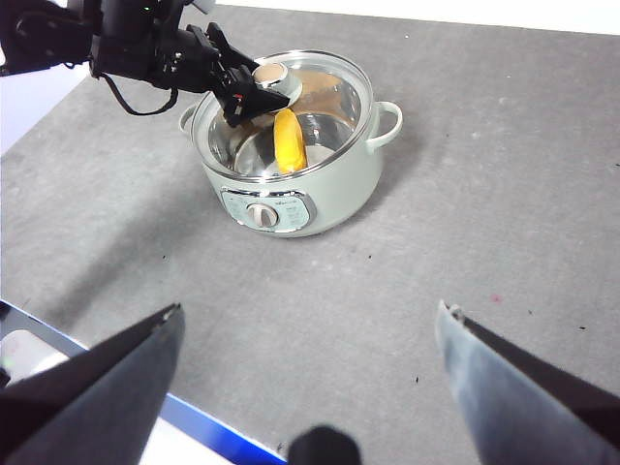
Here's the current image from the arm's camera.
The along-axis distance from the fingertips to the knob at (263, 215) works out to 394 mm.
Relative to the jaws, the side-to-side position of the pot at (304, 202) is 16 mm to the left.
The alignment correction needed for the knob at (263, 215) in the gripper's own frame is 65 mm to the left and 101 mm down.
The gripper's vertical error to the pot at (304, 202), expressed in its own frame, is 82 mm down.
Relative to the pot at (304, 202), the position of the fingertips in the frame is lower.
